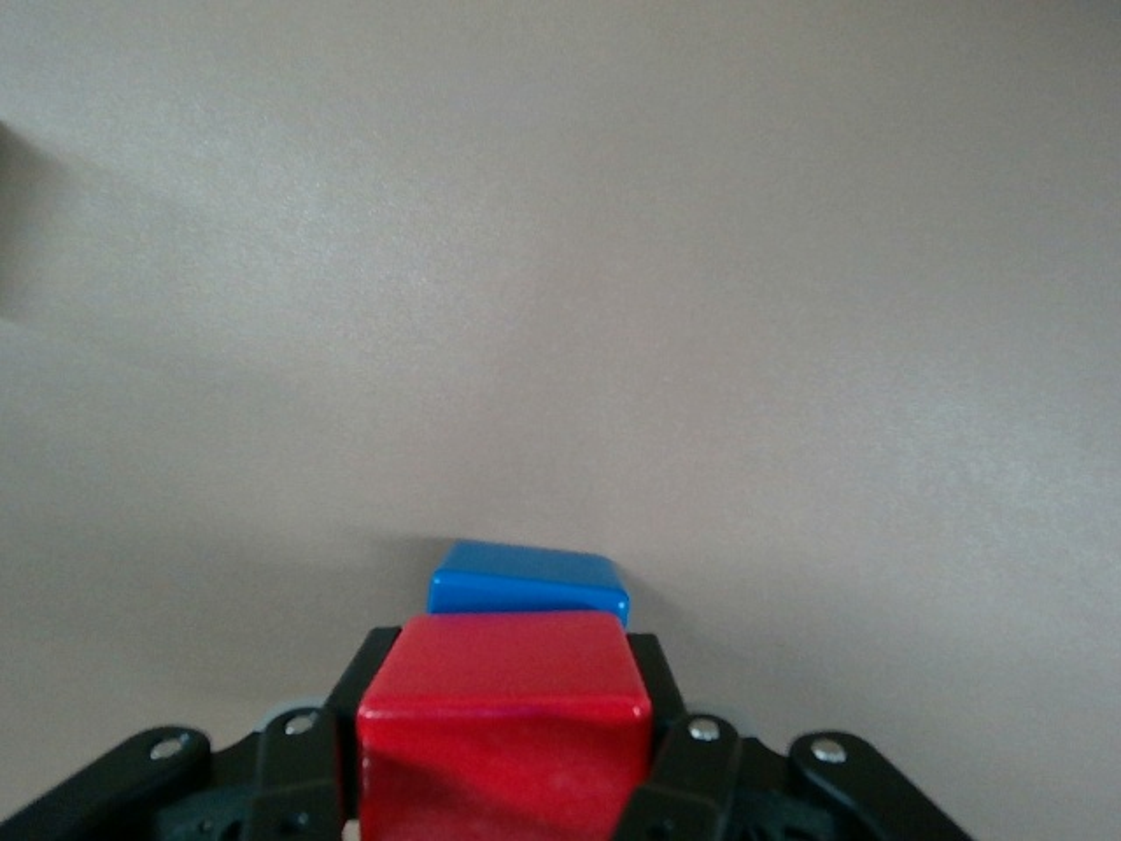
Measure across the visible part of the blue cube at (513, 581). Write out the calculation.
Real size ≈ 4.9 cm
Edge pixels: (432, 575), (626, 591)
Size in pixels = sqrt((626 - 432)^2 + (591 - 575)^2) = 195 px
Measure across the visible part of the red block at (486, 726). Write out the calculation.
Real size ≈ 5.1 cm
Edge pixels: (356, 726), (648, 726)
Size in pixels = 648 - 356 = 292 px
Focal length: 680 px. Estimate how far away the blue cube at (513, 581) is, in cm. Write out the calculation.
Depth = focal length * real size / size in pixels = 680 * 4.9 / 195 = 17.1 cm
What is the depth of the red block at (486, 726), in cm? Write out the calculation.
Depth = focal length * real size / size in pixels = 680 * 5.1 / 292 = 11.9 cm
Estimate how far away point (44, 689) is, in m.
0.20
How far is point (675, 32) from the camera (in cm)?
21.5
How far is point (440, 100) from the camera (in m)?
0.21
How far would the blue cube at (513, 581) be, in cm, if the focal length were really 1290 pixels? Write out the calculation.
Depth = focal length * real size / size in pixels = 1290 * 4.9 / 195 = 32.4 cm
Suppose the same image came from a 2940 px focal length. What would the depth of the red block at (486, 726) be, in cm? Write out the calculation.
Depth = focal length * real size / size in pixels = 2940 * 5.1 / 292 = 51.3 cm
